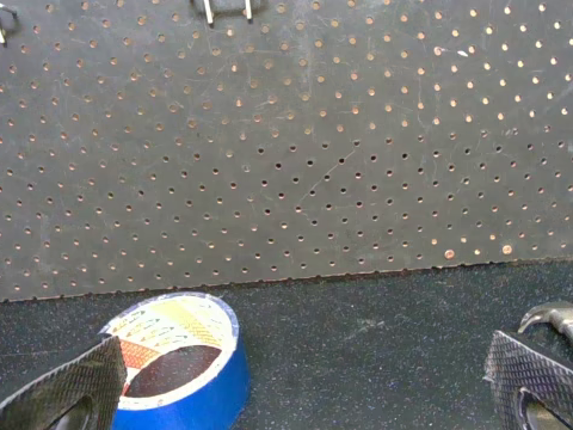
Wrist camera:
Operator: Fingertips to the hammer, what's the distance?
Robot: ~258 millimetres
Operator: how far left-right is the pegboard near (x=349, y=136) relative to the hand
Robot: right by 30 millimetres
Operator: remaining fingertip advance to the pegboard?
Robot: ~231 millimetres
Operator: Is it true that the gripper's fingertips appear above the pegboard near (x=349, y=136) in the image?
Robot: no
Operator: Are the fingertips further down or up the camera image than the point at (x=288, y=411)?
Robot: up
